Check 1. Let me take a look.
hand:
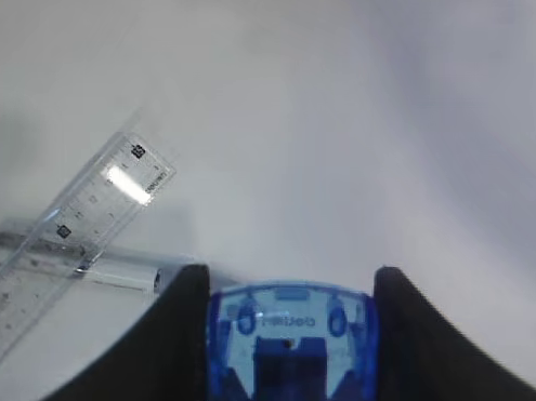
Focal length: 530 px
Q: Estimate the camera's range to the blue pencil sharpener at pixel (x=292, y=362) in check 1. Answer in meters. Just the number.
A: 0.107
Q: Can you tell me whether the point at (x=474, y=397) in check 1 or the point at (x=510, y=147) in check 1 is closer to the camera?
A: point at (x=474, y=397) in check 1
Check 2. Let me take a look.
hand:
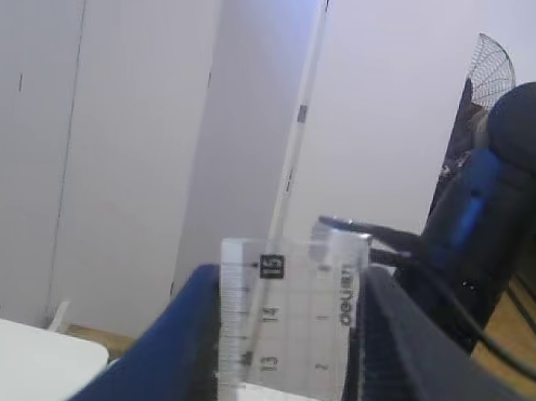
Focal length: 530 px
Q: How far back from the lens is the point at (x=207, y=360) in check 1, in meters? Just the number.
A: 0.108
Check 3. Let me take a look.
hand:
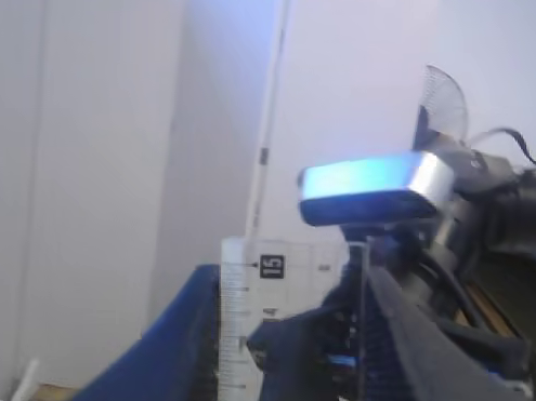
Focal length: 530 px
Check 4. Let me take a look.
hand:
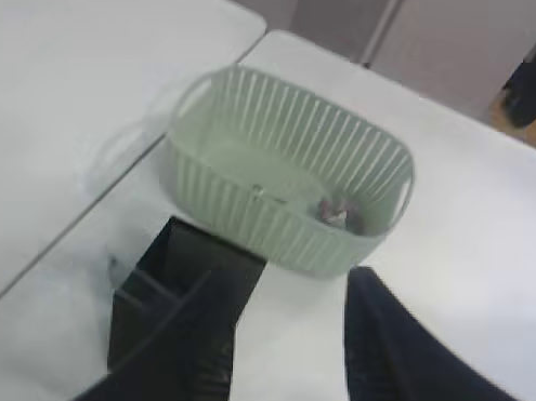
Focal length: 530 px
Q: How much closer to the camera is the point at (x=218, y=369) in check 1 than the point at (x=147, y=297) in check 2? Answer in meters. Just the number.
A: 1.680
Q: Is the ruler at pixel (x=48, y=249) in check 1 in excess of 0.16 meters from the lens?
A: Yep
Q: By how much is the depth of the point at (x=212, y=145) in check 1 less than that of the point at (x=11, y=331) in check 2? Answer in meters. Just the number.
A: 0.442
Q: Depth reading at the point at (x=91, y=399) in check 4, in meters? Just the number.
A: 0.073
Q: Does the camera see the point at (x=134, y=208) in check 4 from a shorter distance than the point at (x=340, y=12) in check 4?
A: Yep
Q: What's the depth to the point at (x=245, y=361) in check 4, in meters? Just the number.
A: 0.424
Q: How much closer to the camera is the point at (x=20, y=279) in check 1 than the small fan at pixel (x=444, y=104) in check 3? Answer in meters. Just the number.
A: 2.320
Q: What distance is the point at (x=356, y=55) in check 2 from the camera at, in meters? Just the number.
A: 1.313
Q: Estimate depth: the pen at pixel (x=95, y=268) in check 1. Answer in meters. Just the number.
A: 0.253
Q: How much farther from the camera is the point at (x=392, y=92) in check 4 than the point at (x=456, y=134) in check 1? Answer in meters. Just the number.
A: 0.460
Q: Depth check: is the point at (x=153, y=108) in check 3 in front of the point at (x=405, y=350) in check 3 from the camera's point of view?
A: Nope
